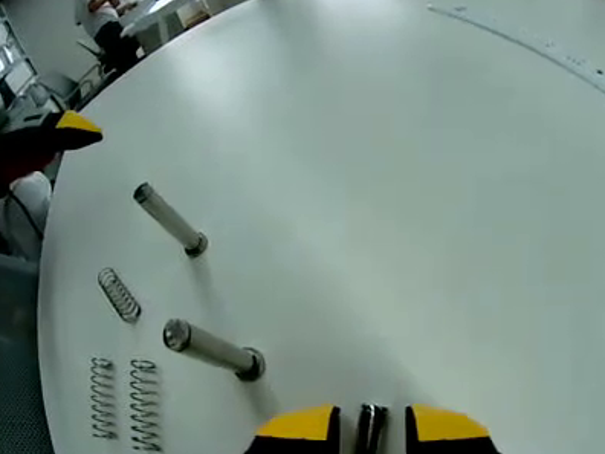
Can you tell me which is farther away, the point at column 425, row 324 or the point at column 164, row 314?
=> the point at column 164, row 314
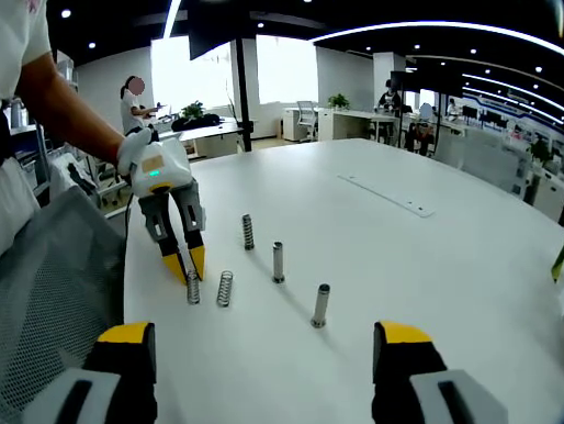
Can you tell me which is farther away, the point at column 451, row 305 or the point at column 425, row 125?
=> the point at column 425, row 125
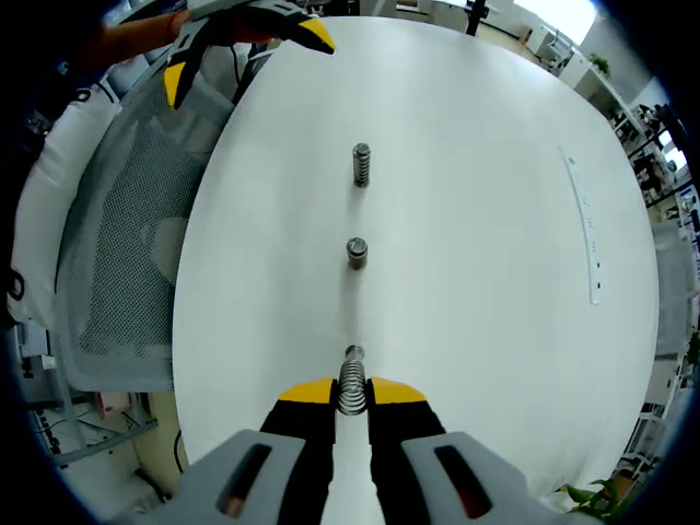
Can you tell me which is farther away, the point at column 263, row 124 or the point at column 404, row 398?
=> the point at column 263, row 124
